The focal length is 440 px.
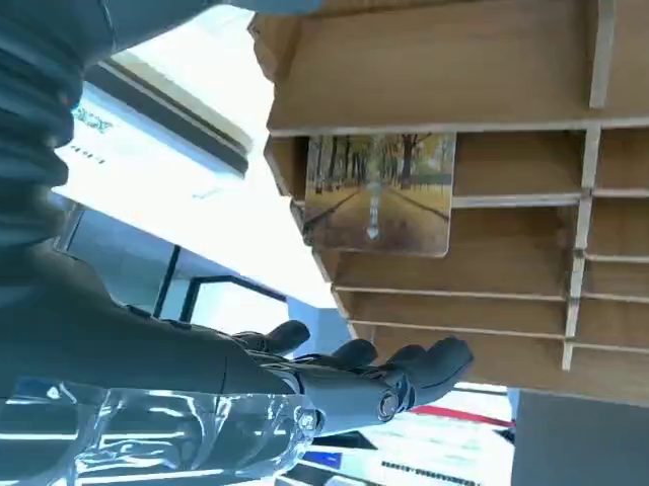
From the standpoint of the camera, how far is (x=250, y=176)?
0.36 meters

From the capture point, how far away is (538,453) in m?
0.28

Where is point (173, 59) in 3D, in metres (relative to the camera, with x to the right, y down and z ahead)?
(-0.082, -0.101, 0.248)

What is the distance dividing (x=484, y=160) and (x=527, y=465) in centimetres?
23.2

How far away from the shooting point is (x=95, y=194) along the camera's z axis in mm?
449

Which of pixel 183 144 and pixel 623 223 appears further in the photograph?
pixel 183 144

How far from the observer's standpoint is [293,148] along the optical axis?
16.7cm

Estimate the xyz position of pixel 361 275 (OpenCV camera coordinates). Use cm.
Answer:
(1.7, 1.5, 20.1)

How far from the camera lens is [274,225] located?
44.8cm

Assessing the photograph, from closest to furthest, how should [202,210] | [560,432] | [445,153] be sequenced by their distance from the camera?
[445,153], [560,432], [202,210]

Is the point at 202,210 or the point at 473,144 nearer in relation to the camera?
the point at 473,144

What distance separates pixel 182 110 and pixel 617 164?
0.24m

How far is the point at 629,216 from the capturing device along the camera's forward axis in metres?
0.15

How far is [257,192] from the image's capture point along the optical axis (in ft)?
1.26

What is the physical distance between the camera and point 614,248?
14.4 centimetres

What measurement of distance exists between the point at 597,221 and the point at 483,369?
0.324ft

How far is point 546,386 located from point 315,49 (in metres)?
0.18

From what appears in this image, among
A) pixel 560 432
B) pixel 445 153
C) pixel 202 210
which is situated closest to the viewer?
pixel 445 153

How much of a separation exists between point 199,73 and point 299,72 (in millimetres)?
122

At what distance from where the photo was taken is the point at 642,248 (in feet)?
0.46

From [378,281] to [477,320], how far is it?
0.05 meters

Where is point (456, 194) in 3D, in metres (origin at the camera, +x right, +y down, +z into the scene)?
(0.046, -0.017, 0.148)
